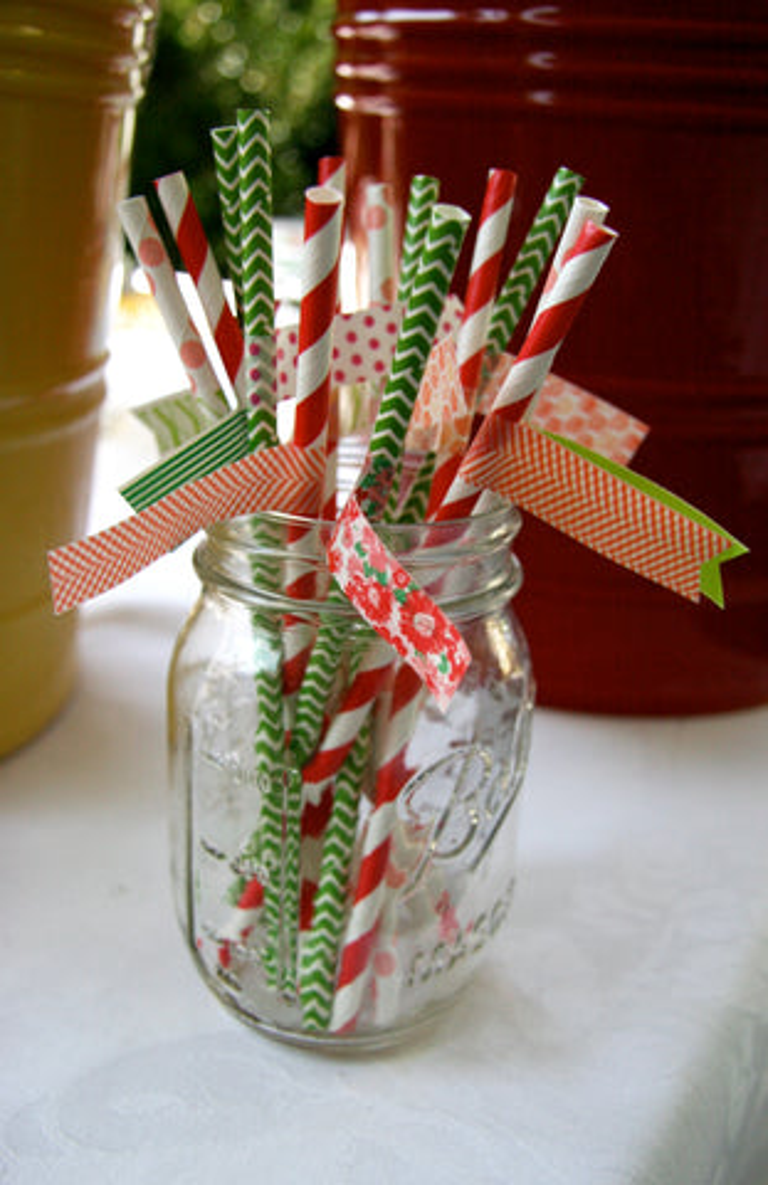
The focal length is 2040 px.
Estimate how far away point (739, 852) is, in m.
0.570
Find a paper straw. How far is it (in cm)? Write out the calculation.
Location: (307, 438)
Endpoints: (292, 964), (322, 193)
Size in the image = sqrt((322 - 292)**2 + (964 - 193)**2) = 772 px
True size ~ 16.4 cm
Depth = focal length * true size / size in the image = 2040 * 16.4 / 772 = 43.3 cm
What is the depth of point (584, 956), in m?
0.520
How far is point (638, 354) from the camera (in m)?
0.594
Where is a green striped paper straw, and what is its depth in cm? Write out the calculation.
Location: (532, 257)
Endpoints: (490, 356), (571, 171)
Size in the image = sqrt((571 - 490)**2 + (356 - 171)**2) = 202 px
True size ~ 4.6 cm
Depth = focal length * true size / size in the image = 2040 * 4.6 / 202 = 46.5 cm
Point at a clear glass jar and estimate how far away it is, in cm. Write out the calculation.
Location: (366, 828)
Endpoints: (332, 1045), (381, 527)
Size in the image = sqrt((381 - 332)**2 + (1045 - 527)**2) = 520 px
True size ~ 12.3 cm
Depth = focal length * true size / size in the image = 2040 * 12.3 / 520 = 48.3 cm
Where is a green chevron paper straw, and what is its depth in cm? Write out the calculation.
Location: (267, 576)
Endpoints: (253, 117), (282, 983)
Size in the image = sqrt((282 - 253)**2 + (983 - 117)**2) = 866 px
True size ~ 19.2 cm
Depth = focal length * true size / size in the image = 2040 * 19.2 / 866 = 45.2 cm
